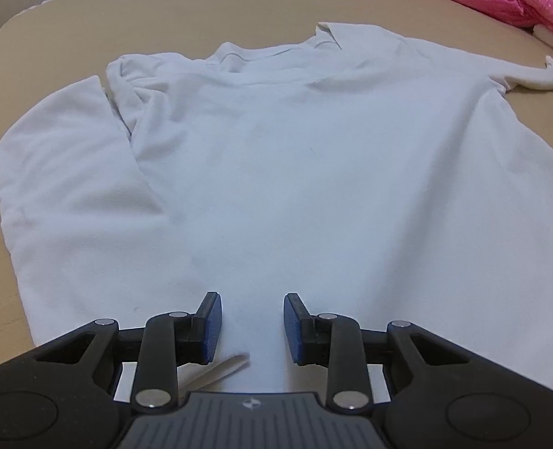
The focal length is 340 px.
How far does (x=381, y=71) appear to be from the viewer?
1.038ft

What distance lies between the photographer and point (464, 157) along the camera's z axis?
0.238 meters

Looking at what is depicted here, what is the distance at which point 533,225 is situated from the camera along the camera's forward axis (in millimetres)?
199

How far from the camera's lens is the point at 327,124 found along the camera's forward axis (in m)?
0.255

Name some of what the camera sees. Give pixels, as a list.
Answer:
- white long-sleeved shirt [300, 171]

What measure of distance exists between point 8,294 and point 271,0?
58.5 centimetres

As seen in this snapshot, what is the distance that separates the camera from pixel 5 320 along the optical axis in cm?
13.7

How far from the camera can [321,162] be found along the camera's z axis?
0.228m

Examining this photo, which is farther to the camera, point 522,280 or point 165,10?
point 165,10

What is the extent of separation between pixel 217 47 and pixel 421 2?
24.07 inches

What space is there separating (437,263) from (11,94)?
482 mm

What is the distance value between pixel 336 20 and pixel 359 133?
0.305m

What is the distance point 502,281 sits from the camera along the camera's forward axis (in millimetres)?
175

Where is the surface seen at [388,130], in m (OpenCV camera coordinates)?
(0.089, -0.073, 0.252)

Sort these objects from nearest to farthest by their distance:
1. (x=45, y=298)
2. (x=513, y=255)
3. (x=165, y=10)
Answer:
(x=45, y=298) → (x=513, y=255) → (x=165, y=10)

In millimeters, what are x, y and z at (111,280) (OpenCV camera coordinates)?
(-86, 30, 163)

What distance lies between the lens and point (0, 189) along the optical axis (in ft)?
0.644

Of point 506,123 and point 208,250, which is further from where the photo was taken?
point 506,123
